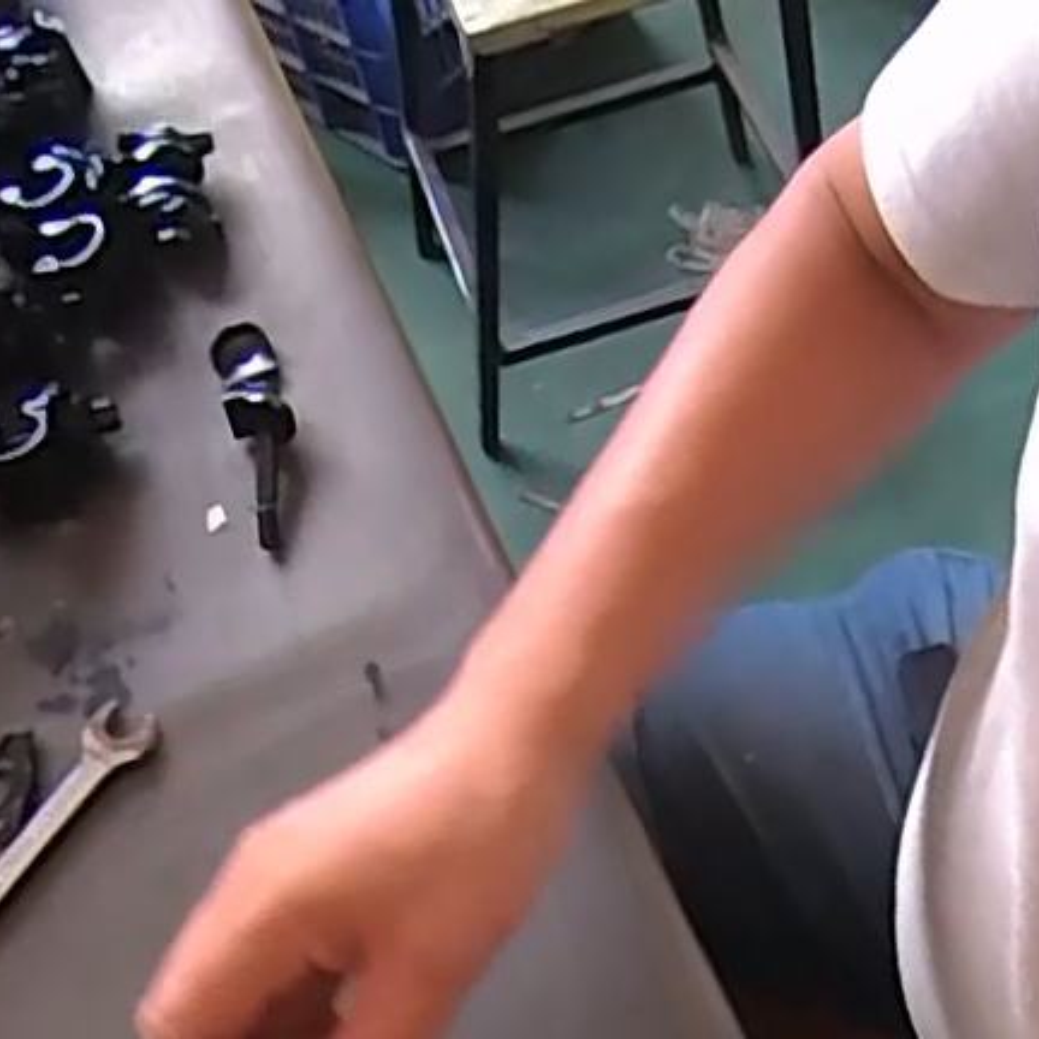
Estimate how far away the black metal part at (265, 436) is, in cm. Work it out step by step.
Edge pixels: (222, 328), (281, 554)
Real size ≈ 9.6 cm
Apparent size = √((281 - 222)² + (554 - 328)²) = 234 px
Focal length ≈ 1370 px
Depth = focal length · real size / apparent size = 1370 · 9.6 / 234 = 56.2 cm
